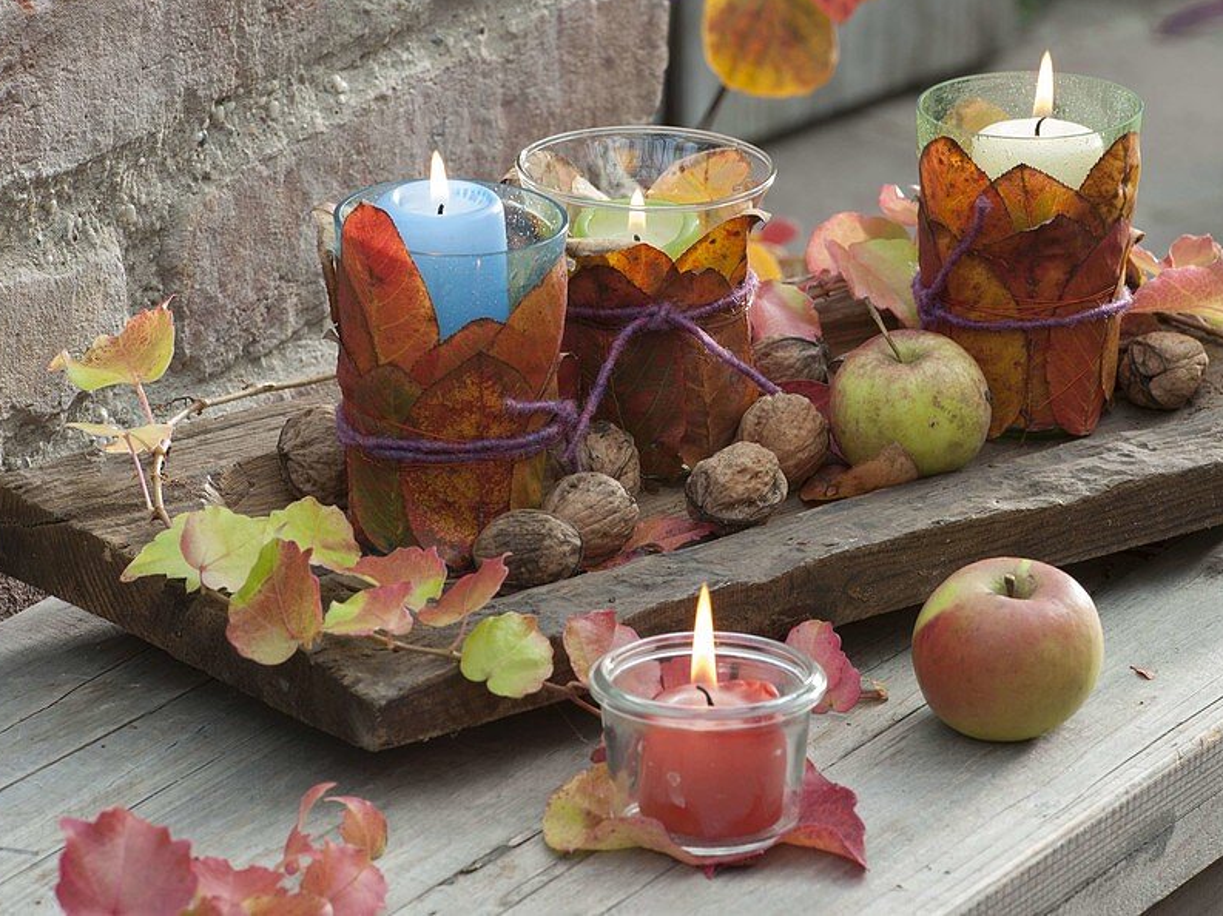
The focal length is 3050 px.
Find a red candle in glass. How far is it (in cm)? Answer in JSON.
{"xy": [714, 753], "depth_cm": 94.9}
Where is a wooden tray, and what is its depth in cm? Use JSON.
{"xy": [750, 572], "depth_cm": 105.1}
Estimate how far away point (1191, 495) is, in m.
1.135
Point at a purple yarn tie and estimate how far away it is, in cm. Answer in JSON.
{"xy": [463, 447], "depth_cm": 105.5}
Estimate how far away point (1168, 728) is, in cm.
103.9
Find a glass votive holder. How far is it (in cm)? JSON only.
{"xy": [650, 264], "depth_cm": 110.8}
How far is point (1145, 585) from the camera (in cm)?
114.1
